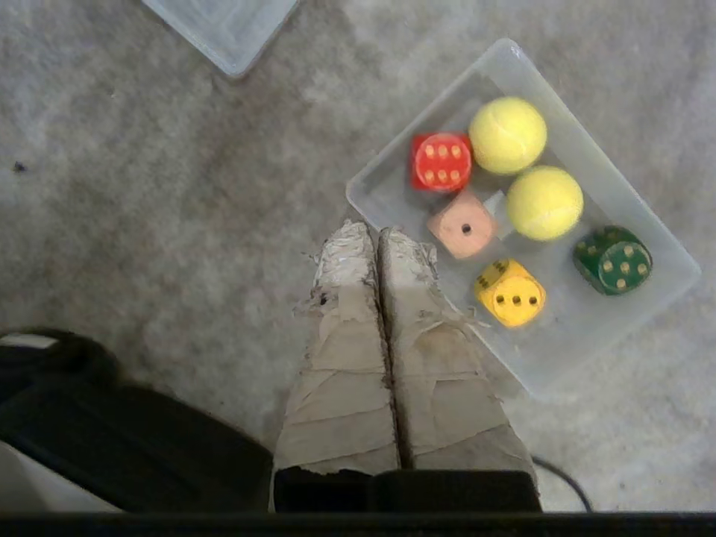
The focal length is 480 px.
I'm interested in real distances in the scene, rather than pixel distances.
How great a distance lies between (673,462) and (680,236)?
0.255 m

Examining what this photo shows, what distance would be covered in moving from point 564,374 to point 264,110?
38.1 centimetres

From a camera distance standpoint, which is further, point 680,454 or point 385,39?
point 680,454

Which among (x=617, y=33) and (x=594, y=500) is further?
(x=594, y=500)

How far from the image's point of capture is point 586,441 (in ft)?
1.748

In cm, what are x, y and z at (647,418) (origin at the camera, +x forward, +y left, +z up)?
(52.7, -31.0, -16.1)

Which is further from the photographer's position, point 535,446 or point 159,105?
point 535,446

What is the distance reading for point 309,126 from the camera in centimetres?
45.5

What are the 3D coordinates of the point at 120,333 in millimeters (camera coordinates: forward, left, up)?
(502, 257, -70)

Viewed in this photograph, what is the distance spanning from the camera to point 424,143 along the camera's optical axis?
1.342 ft

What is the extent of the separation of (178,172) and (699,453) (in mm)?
629

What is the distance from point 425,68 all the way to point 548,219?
17.6 centimetres

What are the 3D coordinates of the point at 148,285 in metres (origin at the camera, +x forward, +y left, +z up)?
(0.490, 0.220, -0.018)

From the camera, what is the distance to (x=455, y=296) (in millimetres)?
494

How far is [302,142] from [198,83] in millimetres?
112

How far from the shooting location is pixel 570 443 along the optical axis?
53.3 cm

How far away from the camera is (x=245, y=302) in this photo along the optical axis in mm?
494

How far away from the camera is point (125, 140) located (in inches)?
17.98

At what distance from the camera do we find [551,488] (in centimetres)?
54.7

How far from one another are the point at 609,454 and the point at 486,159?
0.363 metres

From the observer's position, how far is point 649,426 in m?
0.529
